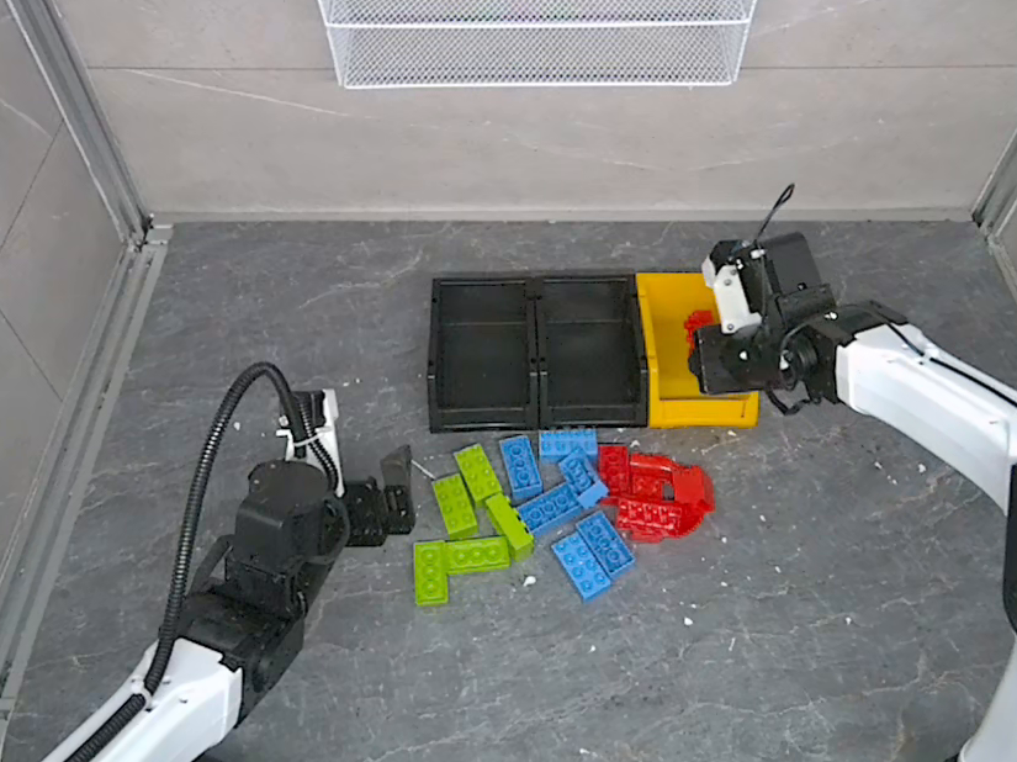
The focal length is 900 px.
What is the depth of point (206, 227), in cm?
123.4
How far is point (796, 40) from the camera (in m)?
1.059
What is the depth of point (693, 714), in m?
0.829
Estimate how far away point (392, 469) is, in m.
0.771
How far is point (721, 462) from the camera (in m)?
0.997
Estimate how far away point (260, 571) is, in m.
0.639
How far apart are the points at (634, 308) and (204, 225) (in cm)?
61.2
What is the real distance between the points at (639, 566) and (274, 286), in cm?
58.1
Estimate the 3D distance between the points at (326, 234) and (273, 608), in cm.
65.8
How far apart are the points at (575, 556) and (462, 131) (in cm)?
55.8
